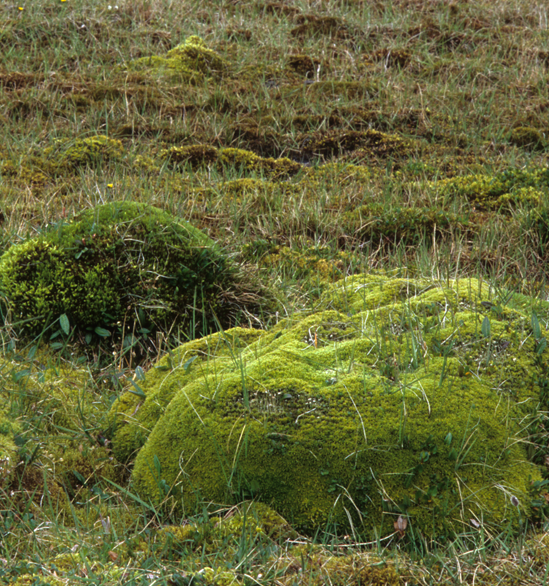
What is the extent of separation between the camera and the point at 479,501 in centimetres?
578

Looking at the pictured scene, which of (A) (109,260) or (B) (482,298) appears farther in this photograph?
(A) (109,260)

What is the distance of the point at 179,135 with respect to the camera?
15024mm

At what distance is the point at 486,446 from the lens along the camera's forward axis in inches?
237

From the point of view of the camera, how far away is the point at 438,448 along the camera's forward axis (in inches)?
233

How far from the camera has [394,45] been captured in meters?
19.6

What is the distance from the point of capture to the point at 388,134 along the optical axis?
15.2 m

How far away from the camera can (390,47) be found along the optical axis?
19339 mm

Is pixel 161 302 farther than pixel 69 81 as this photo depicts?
No

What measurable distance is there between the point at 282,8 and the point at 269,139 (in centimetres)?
698

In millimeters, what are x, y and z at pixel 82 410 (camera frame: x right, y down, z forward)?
(-988, 605, 7193)

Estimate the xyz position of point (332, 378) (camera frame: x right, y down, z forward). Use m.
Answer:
(0.27, 0.39, 6.41)

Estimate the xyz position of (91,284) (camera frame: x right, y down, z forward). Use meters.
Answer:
(-1.12, -0.05, 8.59)

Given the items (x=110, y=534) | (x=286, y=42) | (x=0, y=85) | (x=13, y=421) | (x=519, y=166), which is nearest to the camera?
(x=110, y=534)

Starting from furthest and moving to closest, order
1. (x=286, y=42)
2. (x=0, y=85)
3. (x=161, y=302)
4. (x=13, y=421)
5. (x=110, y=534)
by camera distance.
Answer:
(x=286, y=42) → (x=0, y=85) → (x=161, y=302) → (x=13, y=421) → (x=110, y=534)

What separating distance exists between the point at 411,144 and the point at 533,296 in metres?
6.24

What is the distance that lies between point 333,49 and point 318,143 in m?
4.68

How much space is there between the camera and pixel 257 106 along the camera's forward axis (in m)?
16.2

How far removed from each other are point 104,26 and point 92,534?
1473cm

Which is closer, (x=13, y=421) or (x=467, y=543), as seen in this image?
(x=467, y=543)

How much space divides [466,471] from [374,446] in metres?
0.40

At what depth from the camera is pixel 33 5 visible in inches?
791

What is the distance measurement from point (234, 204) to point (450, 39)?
9.28 meters
